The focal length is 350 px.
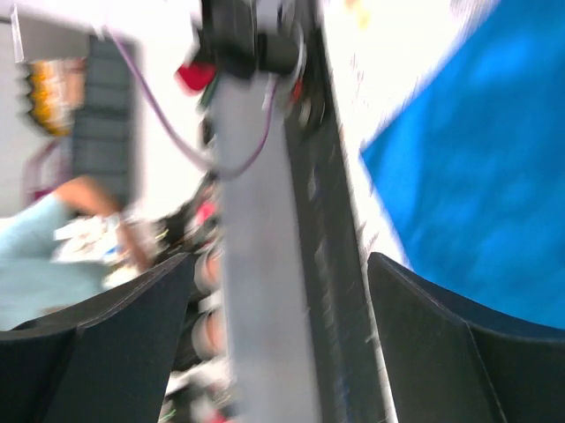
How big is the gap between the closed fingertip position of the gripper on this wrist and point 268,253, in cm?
39.2

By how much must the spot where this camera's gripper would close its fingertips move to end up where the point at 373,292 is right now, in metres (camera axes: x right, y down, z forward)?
(0.038, 0.011, -0.012)

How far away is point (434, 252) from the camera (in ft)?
0.837

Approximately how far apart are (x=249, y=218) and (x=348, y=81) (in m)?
0.323

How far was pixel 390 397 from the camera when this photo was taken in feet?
0.978

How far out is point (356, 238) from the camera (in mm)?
346

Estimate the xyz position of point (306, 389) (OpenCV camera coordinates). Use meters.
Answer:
(0.030, 0.216, 0.426)

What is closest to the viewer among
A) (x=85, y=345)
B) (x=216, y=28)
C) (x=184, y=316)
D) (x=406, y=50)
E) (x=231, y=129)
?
(x=85, y=345)

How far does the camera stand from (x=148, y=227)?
1.045 metres

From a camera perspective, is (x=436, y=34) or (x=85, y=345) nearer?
(x=85, y=345)

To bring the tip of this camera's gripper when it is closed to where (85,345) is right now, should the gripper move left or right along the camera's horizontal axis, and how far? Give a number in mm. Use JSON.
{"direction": "left", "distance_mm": 38}

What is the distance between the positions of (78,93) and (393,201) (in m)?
2.451

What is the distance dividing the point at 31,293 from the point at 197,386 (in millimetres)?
507

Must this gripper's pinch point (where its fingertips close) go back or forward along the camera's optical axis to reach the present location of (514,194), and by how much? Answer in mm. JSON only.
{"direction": "forward", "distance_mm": 57}

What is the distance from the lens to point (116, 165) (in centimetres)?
219.2

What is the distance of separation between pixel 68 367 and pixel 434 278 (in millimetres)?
245

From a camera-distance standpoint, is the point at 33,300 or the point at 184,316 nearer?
the point at 184,316

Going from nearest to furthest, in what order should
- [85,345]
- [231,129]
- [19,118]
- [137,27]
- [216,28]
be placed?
[85,345] → [137,27] → [216,28] → [231,129] → [19,118]

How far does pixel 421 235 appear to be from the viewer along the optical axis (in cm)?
26.5

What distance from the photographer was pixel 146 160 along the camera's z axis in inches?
88.96

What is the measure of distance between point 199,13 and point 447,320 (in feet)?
1.219

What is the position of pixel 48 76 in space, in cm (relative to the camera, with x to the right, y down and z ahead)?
(-144.5, -86.1, 211.7)

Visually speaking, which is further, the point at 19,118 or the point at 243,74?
the point at 19,118

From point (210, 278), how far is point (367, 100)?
655 millimetres

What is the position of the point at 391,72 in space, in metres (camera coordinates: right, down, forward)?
(0.096, -0.126, 0.305)

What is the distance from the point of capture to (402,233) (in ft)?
0.919

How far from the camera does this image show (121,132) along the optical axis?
2228mm
